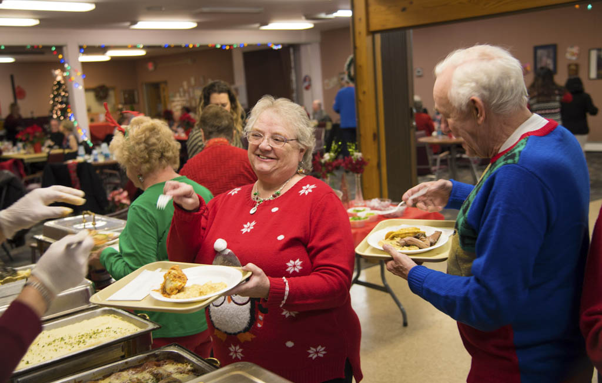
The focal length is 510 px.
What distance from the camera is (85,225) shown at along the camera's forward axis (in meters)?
2.90

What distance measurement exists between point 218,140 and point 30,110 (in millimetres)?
15225

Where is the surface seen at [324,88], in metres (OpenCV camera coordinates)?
(0.61, -2.72, 13.57)

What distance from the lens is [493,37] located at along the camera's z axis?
10656 millimetres

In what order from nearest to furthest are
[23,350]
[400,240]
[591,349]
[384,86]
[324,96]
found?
1. [23,350]
2. [591,349]
3. [400,240]
4. [384,86]
5. [324,96]

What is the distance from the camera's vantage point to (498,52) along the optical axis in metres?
1.20

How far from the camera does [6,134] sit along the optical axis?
12867mm

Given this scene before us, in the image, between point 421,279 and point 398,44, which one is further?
point 398,44

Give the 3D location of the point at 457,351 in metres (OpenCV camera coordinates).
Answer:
(0.91, 0.94, 3.00)

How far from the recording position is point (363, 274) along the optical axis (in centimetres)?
439

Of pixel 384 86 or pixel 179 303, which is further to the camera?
pixel 384 86

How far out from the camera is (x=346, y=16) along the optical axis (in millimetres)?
10805

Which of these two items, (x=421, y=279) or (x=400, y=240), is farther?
(x=400, y=240)

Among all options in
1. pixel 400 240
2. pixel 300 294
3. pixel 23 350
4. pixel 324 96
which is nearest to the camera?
pixel 23 350

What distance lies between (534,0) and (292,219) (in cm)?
263

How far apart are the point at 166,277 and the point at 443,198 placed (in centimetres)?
91

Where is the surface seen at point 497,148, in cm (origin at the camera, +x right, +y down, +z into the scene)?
(47, -10, 123)

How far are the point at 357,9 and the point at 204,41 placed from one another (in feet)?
25.6

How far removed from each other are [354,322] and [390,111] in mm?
3547

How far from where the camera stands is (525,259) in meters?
1.11

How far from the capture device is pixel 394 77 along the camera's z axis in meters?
4.94

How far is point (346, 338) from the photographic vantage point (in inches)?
61.5

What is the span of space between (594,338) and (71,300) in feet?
5.48
